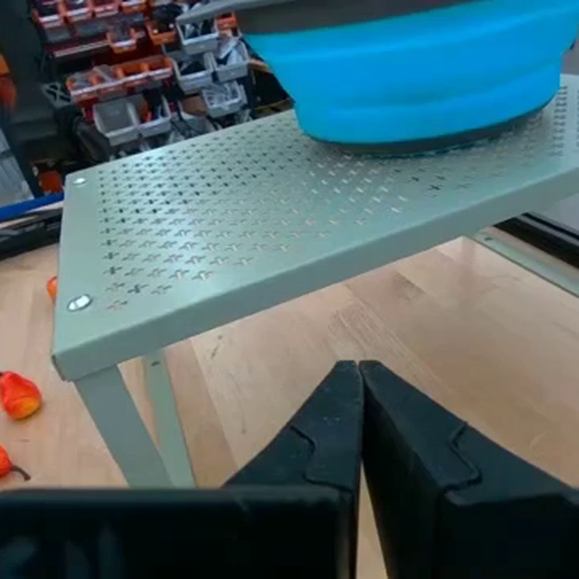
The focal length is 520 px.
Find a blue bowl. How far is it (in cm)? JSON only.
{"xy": [436, 73], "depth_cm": 21.8}
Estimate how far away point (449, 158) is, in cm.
24.4
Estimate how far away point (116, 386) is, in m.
0.181
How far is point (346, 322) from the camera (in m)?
0.409
